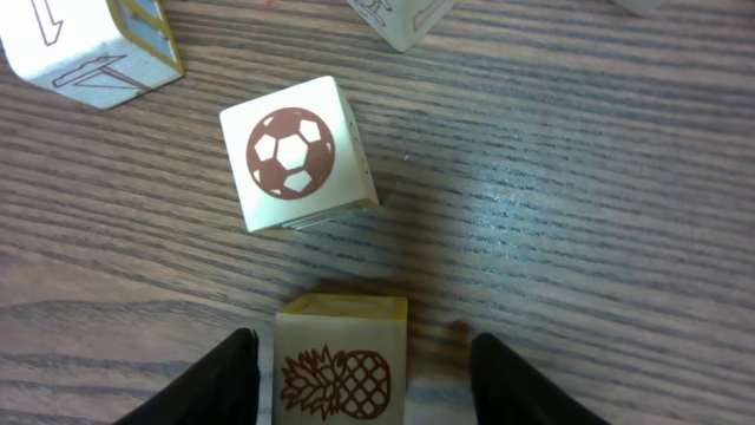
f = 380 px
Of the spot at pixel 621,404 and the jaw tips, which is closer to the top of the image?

the jaw tips

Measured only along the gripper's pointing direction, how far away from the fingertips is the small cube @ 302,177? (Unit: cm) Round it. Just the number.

1

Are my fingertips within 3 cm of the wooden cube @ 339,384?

yep

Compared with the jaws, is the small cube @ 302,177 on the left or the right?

left

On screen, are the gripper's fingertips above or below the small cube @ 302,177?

below

